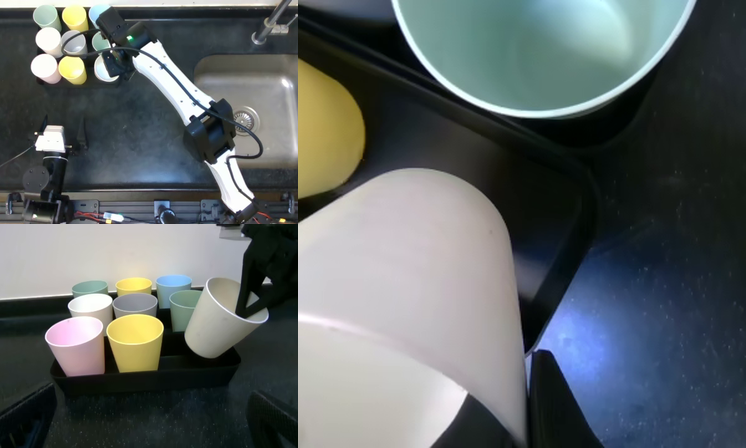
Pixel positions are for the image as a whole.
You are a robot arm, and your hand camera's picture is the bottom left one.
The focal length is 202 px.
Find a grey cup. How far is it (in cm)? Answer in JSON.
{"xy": [134, 304], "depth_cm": 35.9}
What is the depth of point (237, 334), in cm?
22.3
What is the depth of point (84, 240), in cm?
43.6
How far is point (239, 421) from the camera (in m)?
0.241
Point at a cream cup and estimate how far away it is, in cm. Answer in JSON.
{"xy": [219, 317], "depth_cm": 21.4}
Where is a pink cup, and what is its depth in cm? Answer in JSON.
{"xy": [75, 345], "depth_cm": 23.4}
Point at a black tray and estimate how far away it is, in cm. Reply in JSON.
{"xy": [152, 381], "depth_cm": 26.9}
